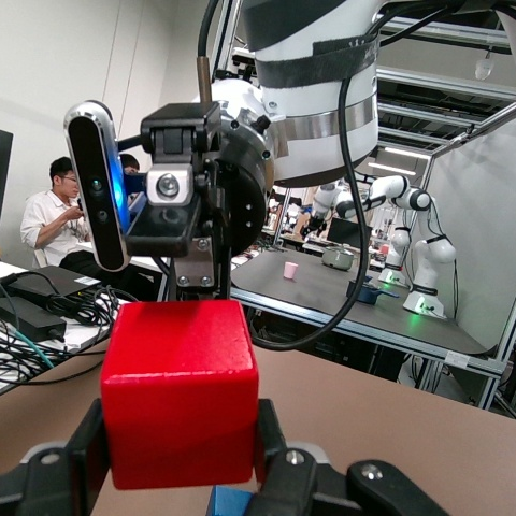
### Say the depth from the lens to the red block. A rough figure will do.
0.13 m

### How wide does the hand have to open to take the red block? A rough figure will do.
0.05 m

